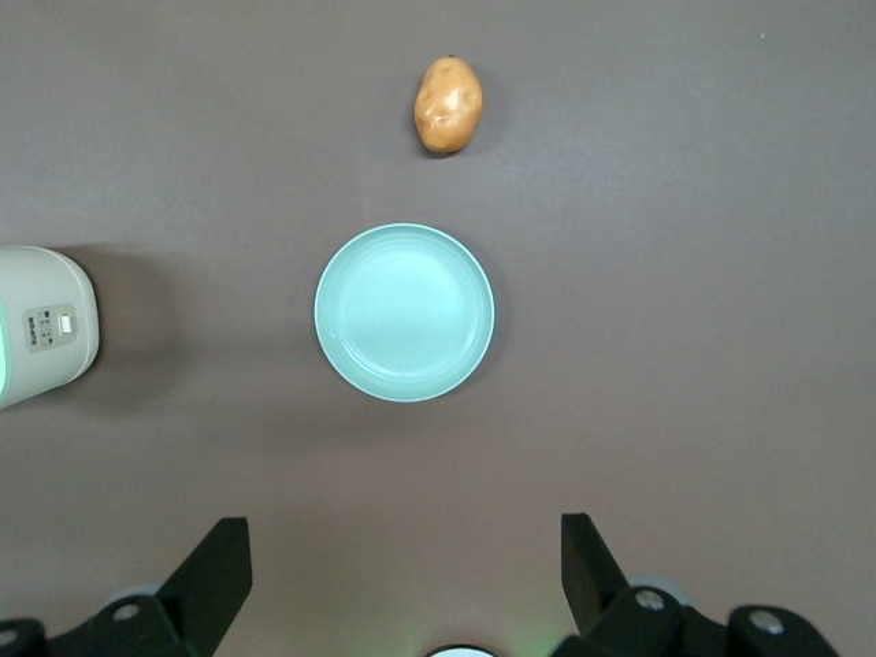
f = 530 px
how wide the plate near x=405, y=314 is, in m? 0.196 metres
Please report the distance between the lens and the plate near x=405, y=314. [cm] 59.2 centimetres
